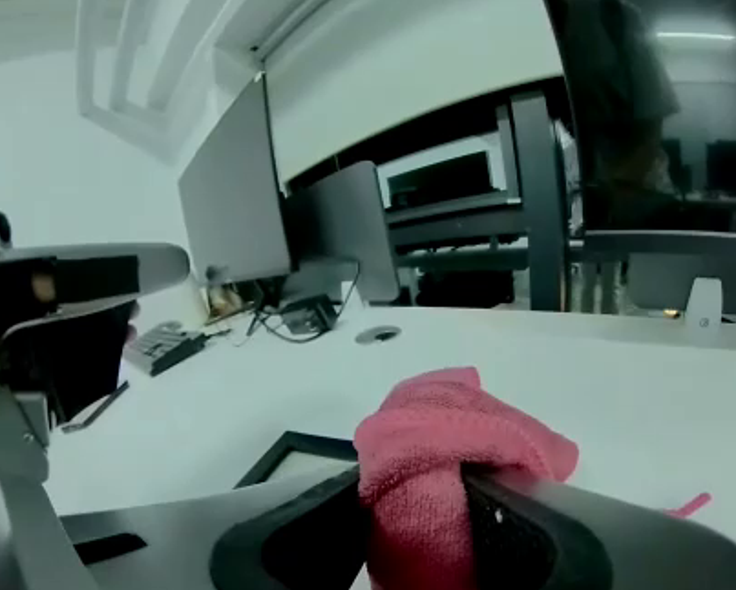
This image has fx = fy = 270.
<question>I'd like the distance from the camera to the spot at (307,380).
Options: 11.5 inches | 7.9 inches</question>
<answer>11.5 inches</answer>
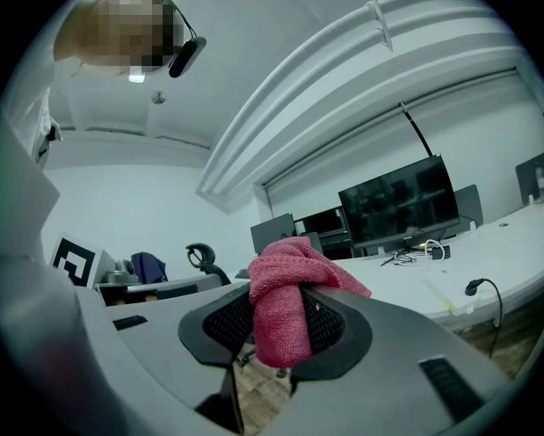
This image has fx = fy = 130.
<question>I'd like the distance from the camera to the spot at (315,302).
Options: 2.7 inches | 5.1 inches</question>
<answer>2.7 inches</answer>
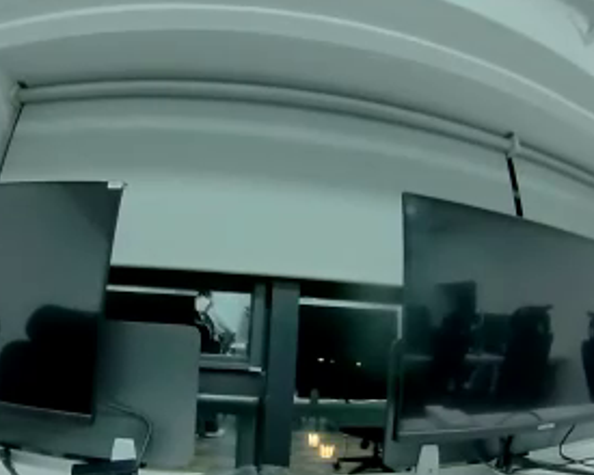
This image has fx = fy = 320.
<question>I'd like the distance from the camera to the spot at (435,167).
Options: 19.7 inches | 41.6 inches</question>
<answer>41.6 inches</answer>
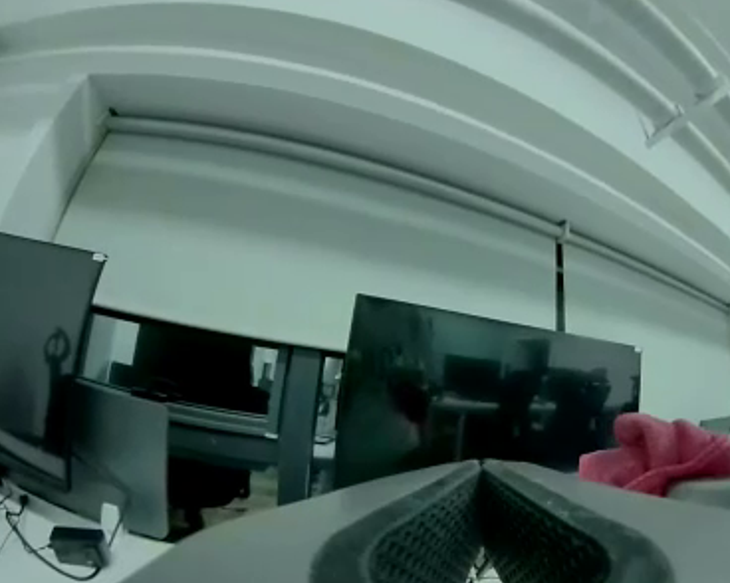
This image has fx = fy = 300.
<question>I'd like the distance from the camera to the spot at (649,304).
Options: 22.5 inches | 13.2 inches | 38.5 inches</question>
<answer>38.5 inches</answer>
